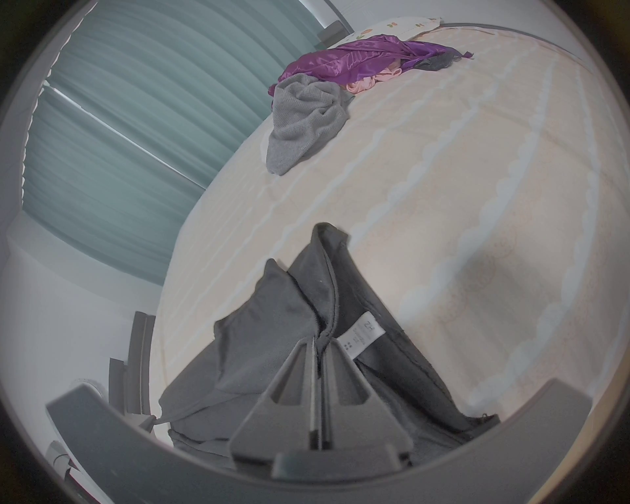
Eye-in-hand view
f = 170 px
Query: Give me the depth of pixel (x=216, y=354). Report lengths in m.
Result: 0.19 meters
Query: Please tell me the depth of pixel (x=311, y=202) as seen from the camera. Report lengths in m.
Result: 0.21 meters
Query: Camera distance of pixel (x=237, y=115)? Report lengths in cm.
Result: 104 centimeters
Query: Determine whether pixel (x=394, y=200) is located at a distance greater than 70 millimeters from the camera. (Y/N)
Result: Y
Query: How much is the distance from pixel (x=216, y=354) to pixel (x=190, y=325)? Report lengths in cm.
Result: 18 centimeters
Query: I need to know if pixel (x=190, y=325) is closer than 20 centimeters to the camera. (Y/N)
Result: N
